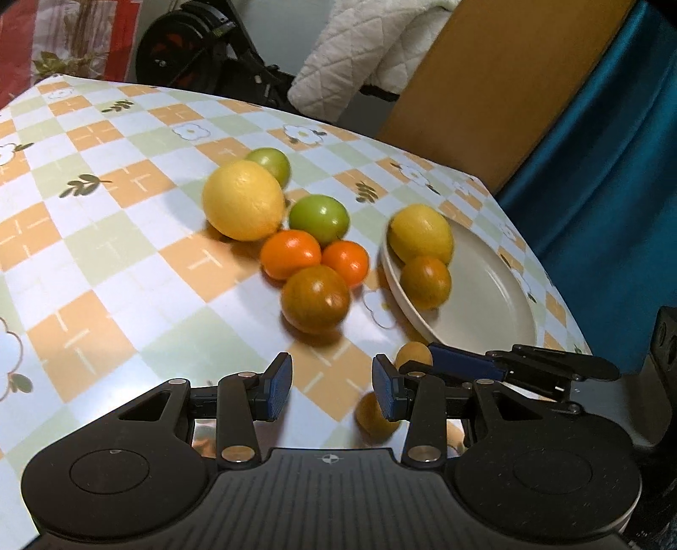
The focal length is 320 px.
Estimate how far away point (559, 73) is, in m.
0.417
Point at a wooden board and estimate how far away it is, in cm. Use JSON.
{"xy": [487, 84], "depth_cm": 50.1}
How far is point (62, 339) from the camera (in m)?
0.130
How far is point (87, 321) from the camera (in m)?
0.144
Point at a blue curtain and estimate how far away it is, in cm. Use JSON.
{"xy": [592, 169], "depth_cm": 46.2}
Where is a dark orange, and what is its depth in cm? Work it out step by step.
Position in the image: (315, 298)
Edge pixels: (293, 327), (338, 272)
Apparent size = √((338 − 293)² + (327 − 272)²) = 71 px
Physical size ≈ 4.3 cm
Depth = focal length × physical size ÷ apparent size = 320 × 4.3 ÷ 71 = 19.4 cm
